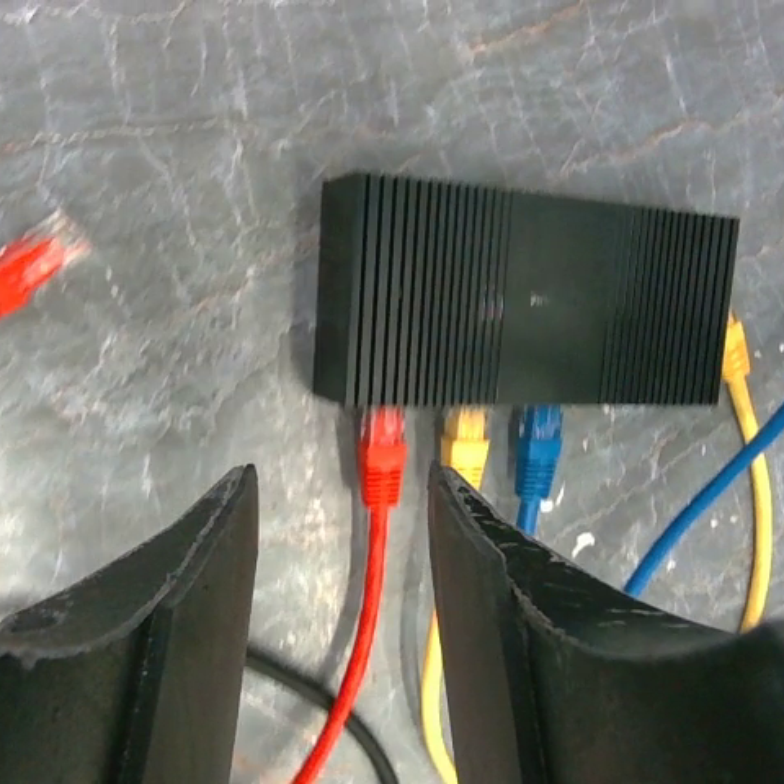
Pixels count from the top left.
Could you estimate how far the yellow plug @ (464, 433) is from the fingertips of the gripper (centimeters)?
Answer:
8.6
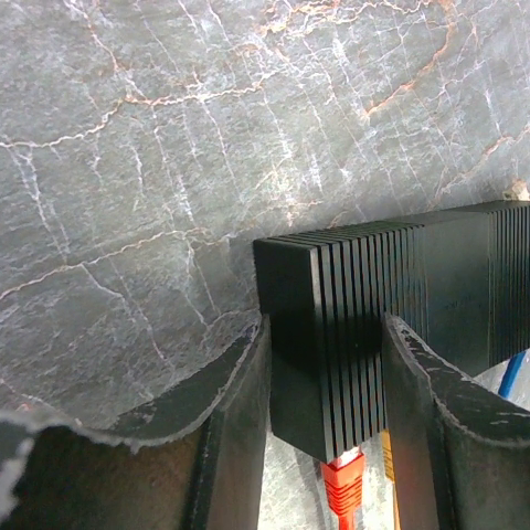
Could you estimate how far the red plug is from the fingertips of the gripper (centimeters)?
Answer:
5.5
